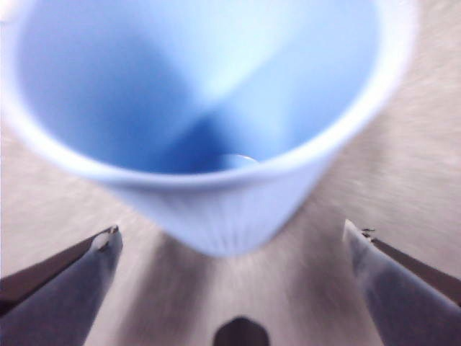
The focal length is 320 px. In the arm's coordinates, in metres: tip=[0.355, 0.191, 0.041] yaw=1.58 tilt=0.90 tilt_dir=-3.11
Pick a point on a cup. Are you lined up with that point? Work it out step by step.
Cup: pixel (216, 143)
Spot straight below the gripper: (236, 240)
Offset right in the picture ≈ -0.011 m
Offset up in the picture ≈ 0.050 m
Picture right, in the arm's axes = (cos(yaw), sin(yaw)) = (cos(1.58), sin(1.58)) = (-0.009, 1.000)
Picture up, in the arm's axes = (-sin(yaw), cos(yaw)) = (-1.000, -0.009)
Move = offset right × picture right + offset up × picture up = -0.011 × (-0.009, 1.000) + 0.050 × (-1.000, -0.009) = (-0.050, -0.011) m
New position = tip + move = (0.355, 0.191) + (-0.050, -0.011) = (0.305, 0.180) m
Distance to move = √((-0.050)² + (-0.011)²) = 0.051 m
Lined up (within 0.02 m)? 0.051 ≥ 0.02, so no
